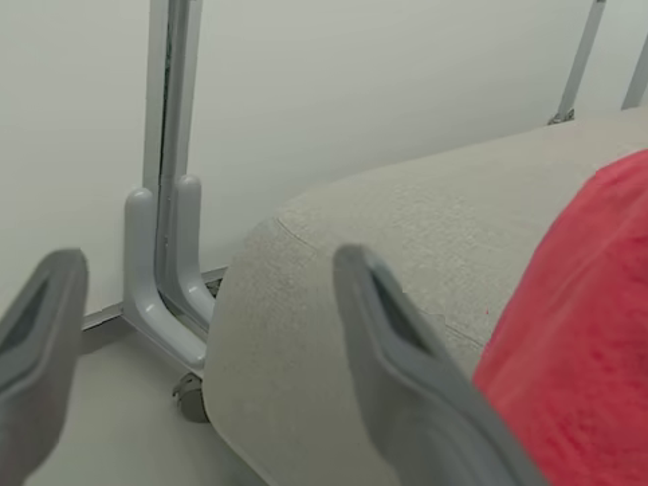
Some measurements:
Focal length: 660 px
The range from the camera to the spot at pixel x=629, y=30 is 148.0 centimeters.
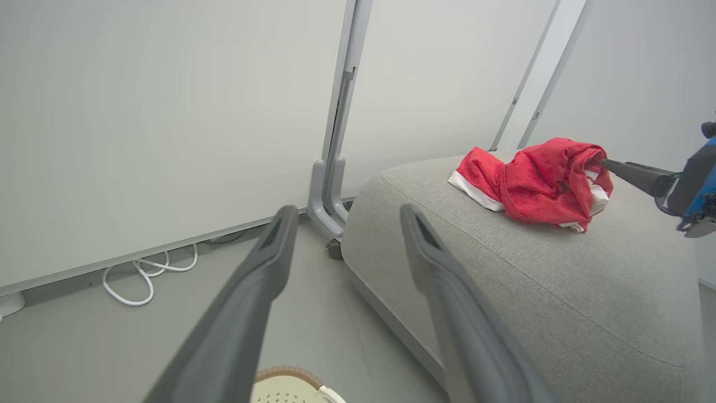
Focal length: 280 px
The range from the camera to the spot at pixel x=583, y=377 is 29.8 centimeters.
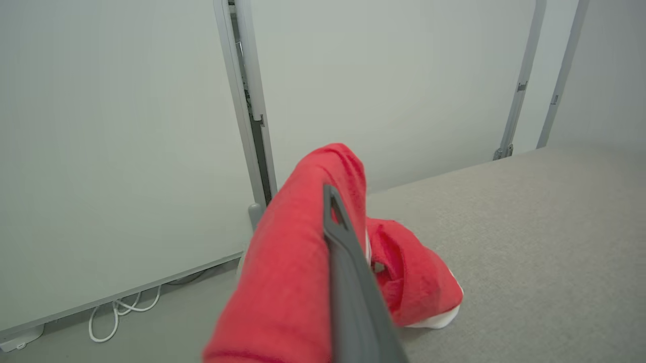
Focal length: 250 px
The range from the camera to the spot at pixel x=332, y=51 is 64.6 centimeters.
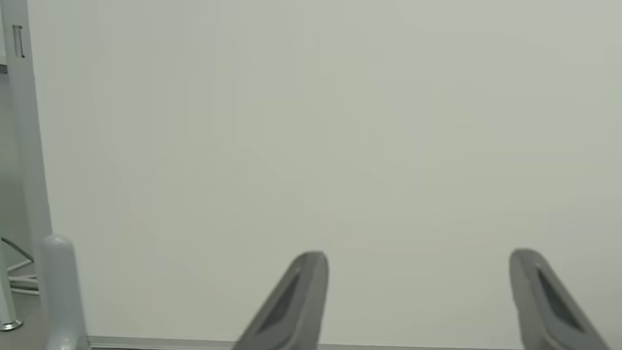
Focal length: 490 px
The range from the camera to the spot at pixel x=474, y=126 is 65.9 centimeters.
